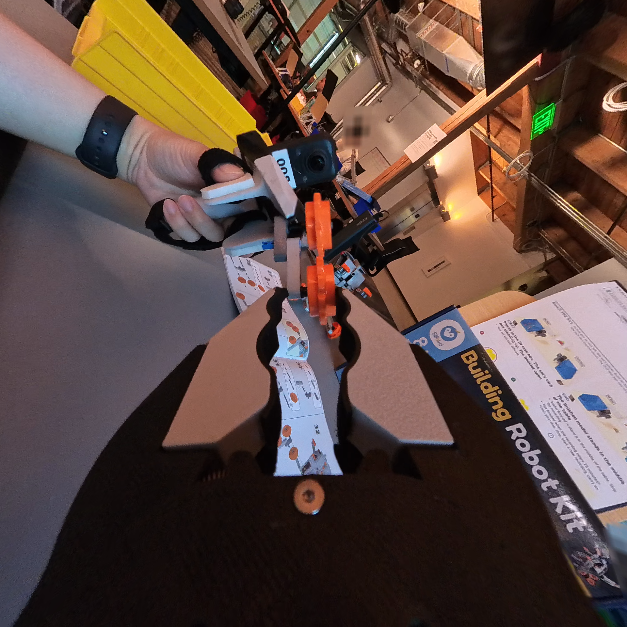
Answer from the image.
Okay, how far behind point (520,24) does point (272,93) sit? Answer: 154.8 centimetres farther.
How much deeper does point (166,250) sit in the image than point (220,557)? Answer: Around 26.0 centimetres, I think.
What distance separates point (64,256) from the camera? Answer: 21.0 centimetres or so.
Let me know the depth of point (162,43). Answer: About 41.6 centimetres from the camera.
Say the depth of point (413,348). Answer: Estimated at 9.2 centimetres.
